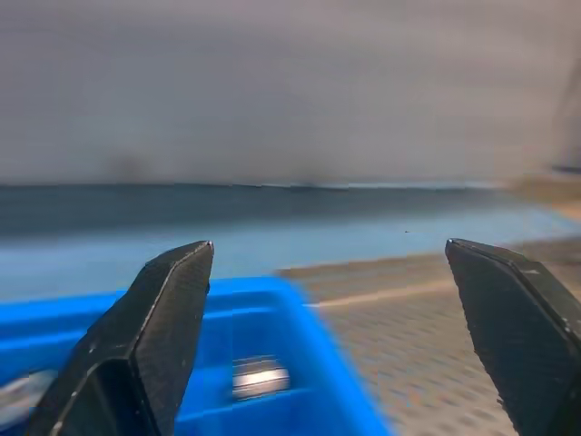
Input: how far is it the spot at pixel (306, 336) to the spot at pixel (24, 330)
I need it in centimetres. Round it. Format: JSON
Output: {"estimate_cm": 14}
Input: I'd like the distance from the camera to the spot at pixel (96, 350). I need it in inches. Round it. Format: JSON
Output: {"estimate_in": 2}
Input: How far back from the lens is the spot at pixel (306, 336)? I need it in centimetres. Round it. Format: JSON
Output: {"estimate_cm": 19}
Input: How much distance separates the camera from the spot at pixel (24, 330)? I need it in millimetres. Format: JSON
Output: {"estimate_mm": 176}
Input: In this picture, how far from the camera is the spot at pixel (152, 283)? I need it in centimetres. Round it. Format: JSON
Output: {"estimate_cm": 7}
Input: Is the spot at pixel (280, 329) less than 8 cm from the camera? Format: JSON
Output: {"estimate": false}
